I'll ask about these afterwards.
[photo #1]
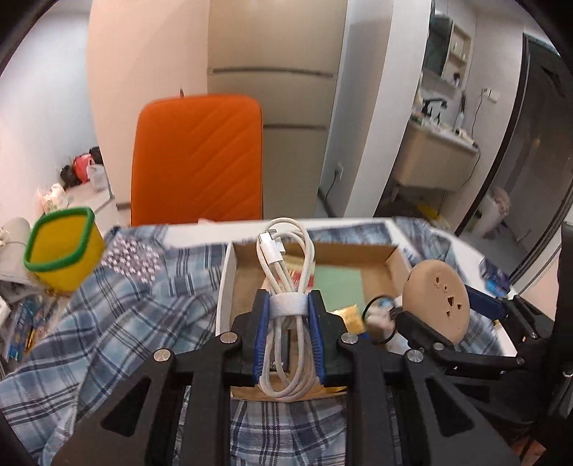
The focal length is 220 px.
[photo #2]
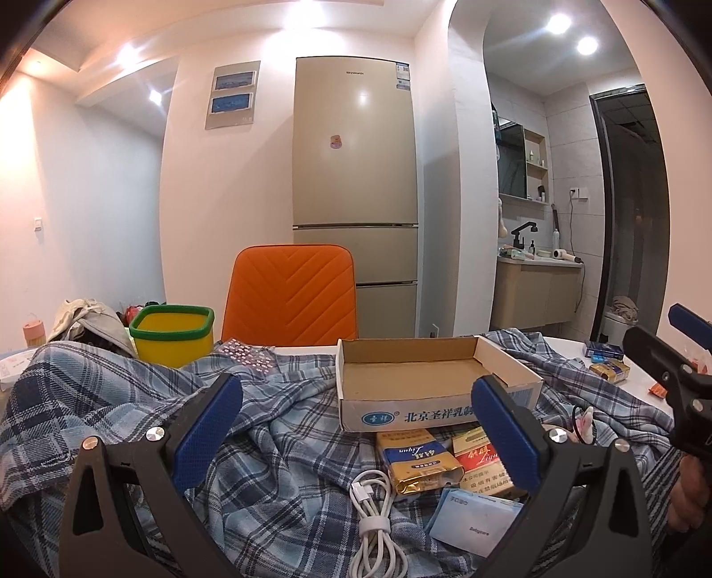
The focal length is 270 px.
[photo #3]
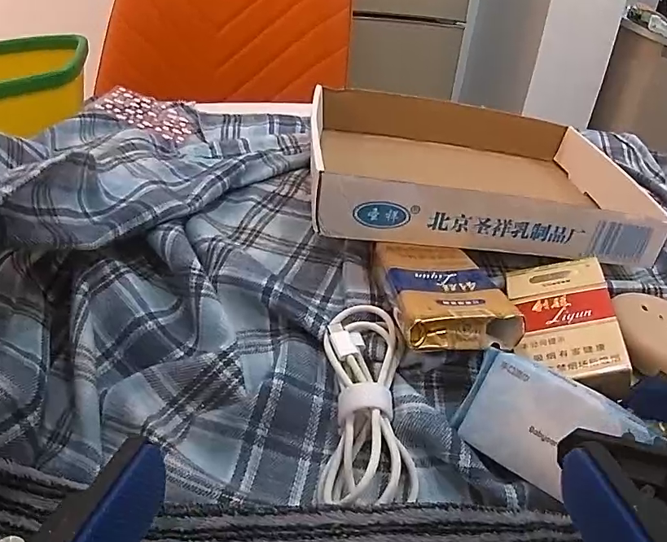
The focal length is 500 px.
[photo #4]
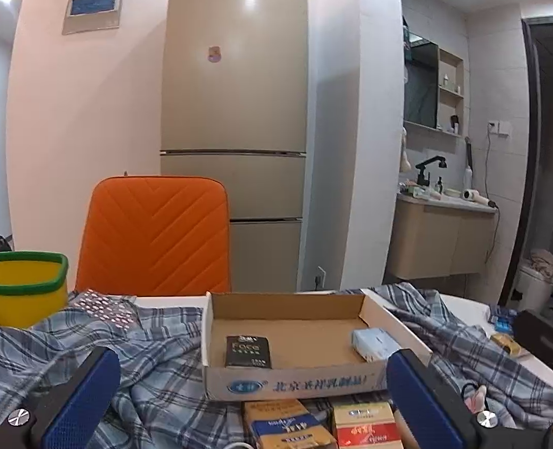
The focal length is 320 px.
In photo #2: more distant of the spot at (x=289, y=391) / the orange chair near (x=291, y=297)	the orange chair near (x=291, y=297)
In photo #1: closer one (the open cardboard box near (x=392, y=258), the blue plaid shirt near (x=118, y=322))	the blue plaid shirt
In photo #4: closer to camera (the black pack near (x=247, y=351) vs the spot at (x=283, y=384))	the spot at (x=283, y=384)
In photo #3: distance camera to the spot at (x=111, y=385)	8.1 inches
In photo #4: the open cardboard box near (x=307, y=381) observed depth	10.6 inches
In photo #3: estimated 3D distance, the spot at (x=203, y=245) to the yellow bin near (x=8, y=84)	8.4 inches
